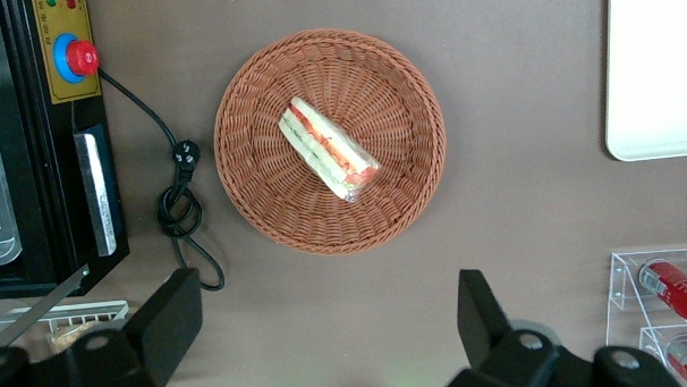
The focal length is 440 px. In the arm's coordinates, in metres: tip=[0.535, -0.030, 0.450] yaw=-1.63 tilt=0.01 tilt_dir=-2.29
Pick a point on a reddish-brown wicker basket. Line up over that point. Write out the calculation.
Reddish-brown wicker basket: pixel (352, 76)
Spot straight below the gripper: (351, 118)
Gap right in the image: about 0.001 m
Gap up in the image: about 0.054 m
Image right, in the arm's axes = (cos(yaw), sin(yaw)) = (cos(-1.63), sin(-1.63)) = (-0.059, -0.998)
Image up, in the arm's axes = (-sin(yaw), cos(yaw)) = (0.998, -0.059)
Move = gap right * image right + gap up * image up = 0.001 * (-0.059, -0.998) + 0.054 * (0.998, -0.059) = (0.054, -0.004) m
Goal = tip + move = (0.535, -0.030) + (0.054, -0.004) = (0.589, -0.034) m
Length of the move = sqrt(0.054^2 + (-0.004)^2) = 0.054 m
Lined up already (within 0.02 m)? 0.054 >= 0.02, so no
